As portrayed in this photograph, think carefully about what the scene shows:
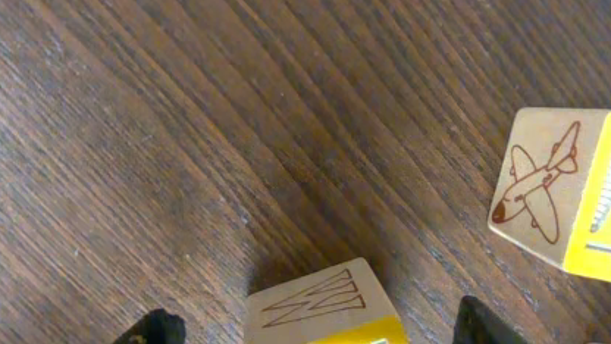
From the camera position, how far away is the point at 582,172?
0.276 feet

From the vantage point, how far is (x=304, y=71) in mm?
108

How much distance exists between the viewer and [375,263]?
115mm

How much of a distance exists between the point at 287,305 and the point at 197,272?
0.080ft

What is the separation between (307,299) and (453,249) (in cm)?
3.9

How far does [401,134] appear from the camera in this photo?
0.111 metres

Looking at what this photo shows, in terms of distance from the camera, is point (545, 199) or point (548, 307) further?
point (548, 307)

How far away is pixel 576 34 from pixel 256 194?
0.083m

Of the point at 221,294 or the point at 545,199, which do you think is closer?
the point at 545,199

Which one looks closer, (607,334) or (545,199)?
(545,199)

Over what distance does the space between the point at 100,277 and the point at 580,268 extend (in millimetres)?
101

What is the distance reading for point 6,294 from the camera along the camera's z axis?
110mm

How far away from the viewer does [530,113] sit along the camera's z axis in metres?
0.105

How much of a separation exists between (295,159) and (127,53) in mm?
44

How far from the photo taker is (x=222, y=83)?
10.7cm

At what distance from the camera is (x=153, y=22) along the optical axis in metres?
0.104

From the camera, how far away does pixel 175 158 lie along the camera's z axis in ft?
0.356

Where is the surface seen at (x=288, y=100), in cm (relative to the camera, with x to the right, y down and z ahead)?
(-0.4, -1.6, 10.8)

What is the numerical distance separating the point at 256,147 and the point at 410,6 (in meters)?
0.047

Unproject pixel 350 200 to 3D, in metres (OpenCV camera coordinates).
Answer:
(0.010, 0.007, 0.112)

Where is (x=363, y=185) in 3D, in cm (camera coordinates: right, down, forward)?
(1.3, 0.3, 11.2)
